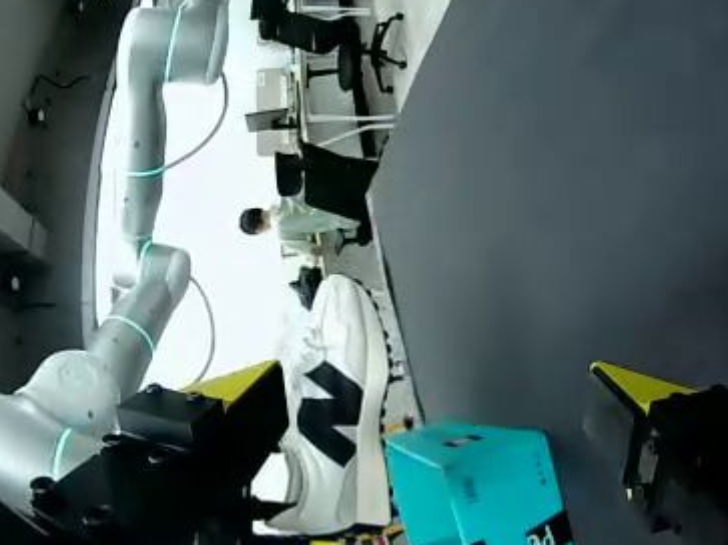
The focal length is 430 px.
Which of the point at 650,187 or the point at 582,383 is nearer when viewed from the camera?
the point at 650,187

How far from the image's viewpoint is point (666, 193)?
28.5 cm

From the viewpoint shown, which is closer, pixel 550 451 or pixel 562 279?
pixel 562 279

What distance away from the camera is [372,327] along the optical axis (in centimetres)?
43.4

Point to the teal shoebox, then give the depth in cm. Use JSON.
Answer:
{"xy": [482, 521], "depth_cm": 47.0}

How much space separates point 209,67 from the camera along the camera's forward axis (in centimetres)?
59.6

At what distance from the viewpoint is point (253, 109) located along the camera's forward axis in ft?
12.396

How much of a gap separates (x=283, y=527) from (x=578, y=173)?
478 millimetres

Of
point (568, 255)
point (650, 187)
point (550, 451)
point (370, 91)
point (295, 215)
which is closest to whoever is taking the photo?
point (650, 187)

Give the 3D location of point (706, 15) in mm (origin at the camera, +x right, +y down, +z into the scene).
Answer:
(255, -190, 196)

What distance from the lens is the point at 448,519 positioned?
2.725 feet

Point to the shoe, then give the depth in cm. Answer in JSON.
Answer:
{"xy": [333, 401], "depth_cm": 40.1}

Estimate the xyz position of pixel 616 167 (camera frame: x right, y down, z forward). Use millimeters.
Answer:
(236, -95, 338)

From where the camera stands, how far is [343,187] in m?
2.424

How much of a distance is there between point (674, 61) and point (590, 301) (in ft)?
0.862

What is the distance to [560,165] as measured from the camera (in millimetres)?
421

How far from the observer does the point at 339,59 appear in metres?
2.984

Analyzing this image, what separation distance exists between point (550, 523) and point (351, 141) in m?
3.716

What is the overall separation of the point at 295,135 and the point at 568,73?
3.544m
